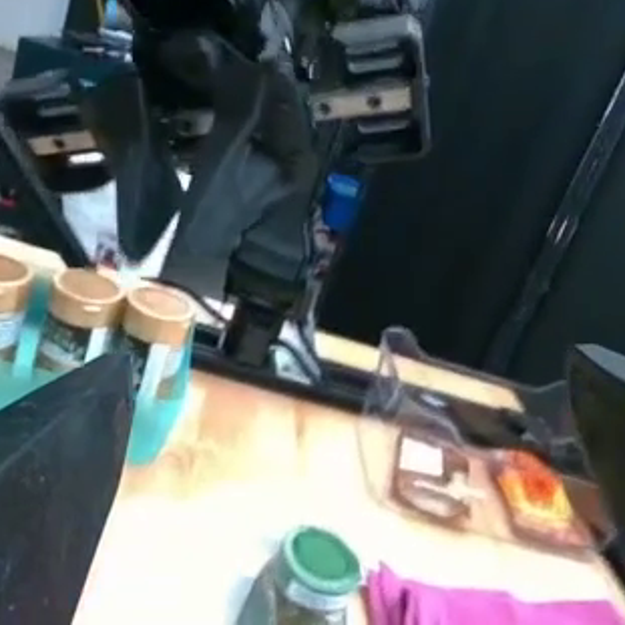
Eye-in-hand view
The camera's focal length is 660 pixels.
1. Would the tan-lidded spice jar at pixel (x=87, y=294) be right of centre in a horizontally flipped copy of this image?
yes
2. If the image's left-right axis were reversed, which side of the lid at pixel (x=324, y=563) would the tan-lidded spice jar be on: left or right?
right
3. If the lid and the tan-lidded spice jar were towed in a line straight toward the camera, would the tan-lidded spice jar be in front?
no
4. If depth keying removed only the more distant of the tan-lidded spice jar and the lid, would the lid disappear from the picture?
no
